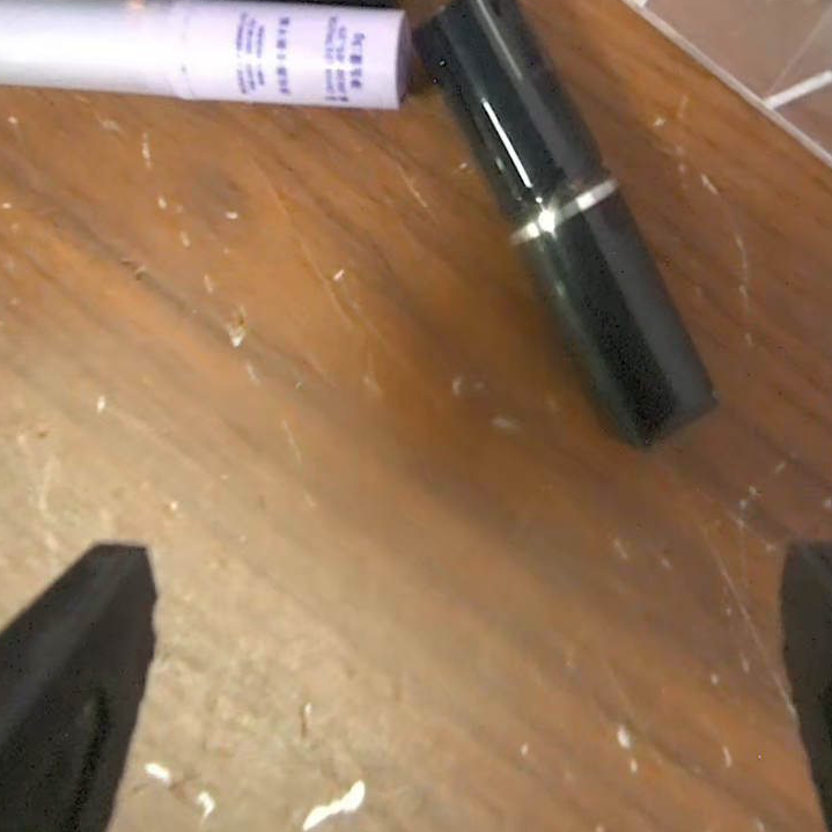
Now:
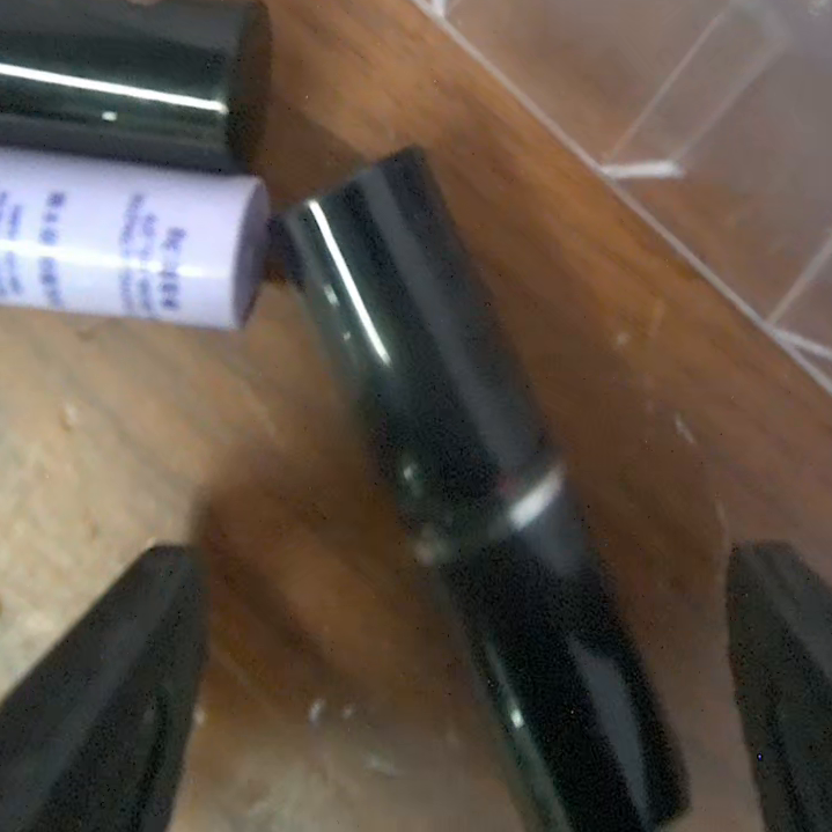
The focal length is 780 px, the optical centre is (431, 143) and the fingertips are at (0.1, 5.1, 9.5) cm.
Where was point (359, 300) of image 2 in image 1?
[473, 75]
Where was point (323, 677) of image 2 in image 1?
[459, 362]
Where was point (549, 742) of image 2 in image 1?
[607, 349]
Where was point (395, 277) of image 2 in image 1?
[492, 49]
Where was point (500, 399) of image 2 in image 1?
[565, 127]
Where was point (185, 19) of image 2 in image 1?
out of view
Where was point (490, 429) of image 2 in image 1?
[557, 146]
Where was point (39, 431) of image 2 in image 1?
[264, 200]
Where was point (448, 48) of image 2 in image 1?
out of view
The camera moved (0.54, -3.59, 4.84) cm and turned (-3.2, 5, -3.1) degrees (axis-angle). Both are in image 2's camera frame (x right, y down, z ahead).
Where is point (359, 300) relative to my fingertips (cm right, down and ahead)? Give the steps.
In image 1: (473, 75)
Lens distortion: small
Without the rotation = (473, 75) rotated by (3.2, -5, 3.1) degrees = (410, 31)
Shift in y = 31 - 300 = -269 px
Pixels from centre = 31 - 143 = -112 px
Depth = (focal length * move down - pixels from centre * move ahead) / shift = (780 * (-3.59) - (-112) * 4.84) / (-269) = (-2800.2 - (-542.08)) / (-269) = -2258.12 / (-269) = 8.4 cm
Right of the camera = (x - centre x) * depth / focal length = (359 - 431) * 8.4 / 780 = -0.8 cm
Down from the camera = (y - centre y) * depth / focal length = (300 - 143) * 8.4 / 780 = 1.7 cm
From the fingertips = (right, down, depth) - fingertips = (-0.8, 1.7, 8.4) - (0.1, 5.1, 9.5) = (-0.9, -3.4, -1.1) cm
Is that point where the fingertips would close? no
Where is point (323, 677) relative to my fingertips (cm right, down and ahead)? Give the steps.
In image 1: (459, 362)
Lens distortion: small
Without the rotation = (459, 362) rotated by (3.2, -5, 3.1) degrees = (380, 315)
Shift in y = 315 - 677 = -362 px
Pixels from centre = 315 - 143 = 172 px
Depth = (focal length * move down - pixels from centre * move ahead) / shift = (780 * (-3.59) - 172 * 4.84) / (-362) = (-2800.2 - 832.48) / (-362) = -3632.68 / (-362) = 10.0 cm
Right of the camera: about -1.4 cm
Down from the camera: about 6.4 cm
From the fingertips = (right, down, depth) - fingertips = (-1.4, 6.4, 10.0) - (0.1, 5.1, 9.5) = (-1.5, 1.3, 0.5) cm
Is that point where the fingertips would close? maybe
